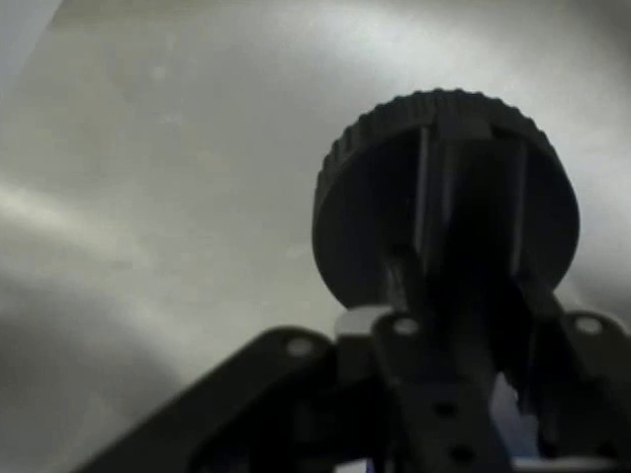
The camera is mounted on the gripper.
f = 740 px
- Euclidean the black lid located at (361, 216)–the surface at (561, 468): 9cm
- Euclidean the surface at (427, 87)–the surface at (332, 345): 21cm
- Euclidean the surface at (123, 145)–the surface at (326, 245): 18cm
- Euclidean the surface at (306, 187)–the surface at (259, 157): 3cm
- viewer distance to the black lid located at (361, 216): 18cm
